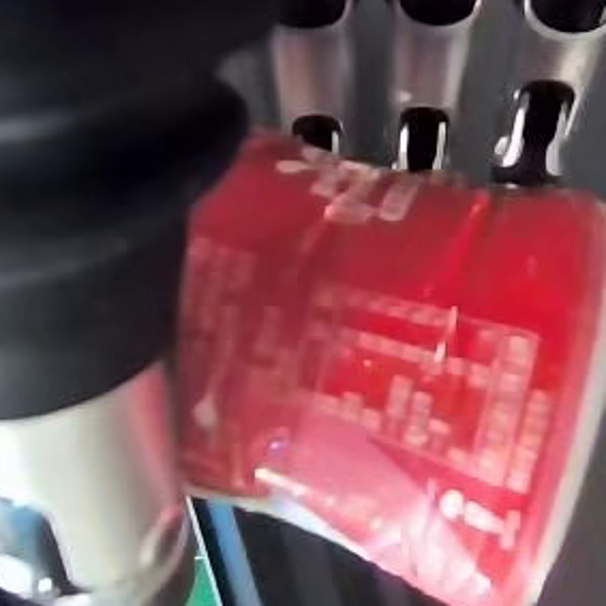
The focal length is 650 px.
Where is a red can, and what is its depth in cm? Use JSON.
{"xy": [401, 335], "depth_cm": 9.0}
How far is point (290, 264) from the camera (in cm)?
9.7
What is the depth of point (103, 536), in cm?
8.0
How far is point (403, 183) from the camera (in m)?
0.10
